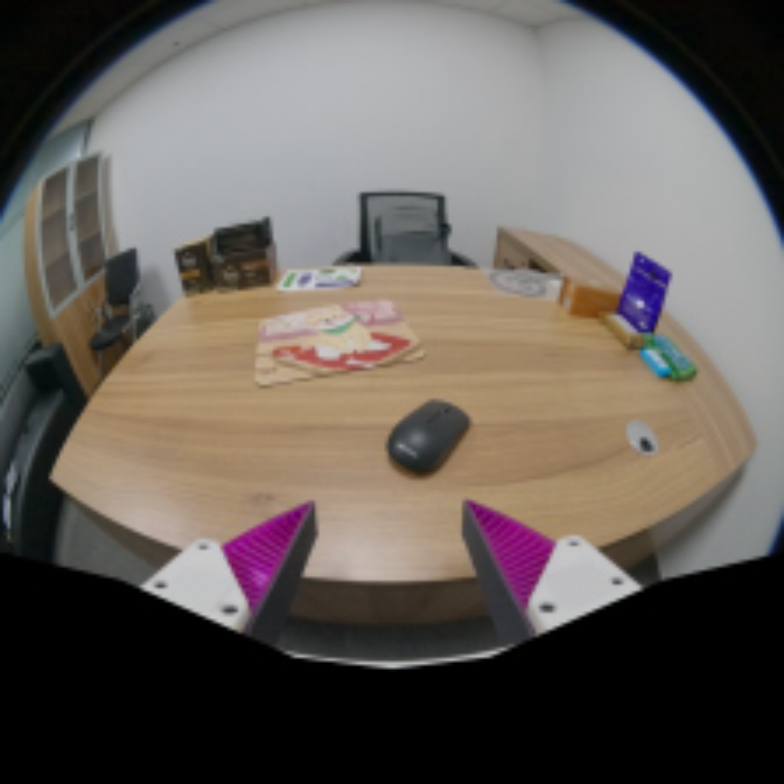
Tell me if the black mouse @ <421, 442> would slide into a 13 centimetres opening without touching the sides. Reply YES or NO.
YES.
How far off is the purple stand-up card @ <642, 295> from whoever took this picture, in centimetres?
It's roughly 52.6 centimetres from the lens.
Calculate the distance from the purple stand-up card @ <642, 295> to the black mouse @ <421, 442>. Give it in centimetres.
About 68.3 centimetres.
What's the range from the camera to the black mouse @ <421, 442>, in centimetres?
It's 30.3 centimetres away.
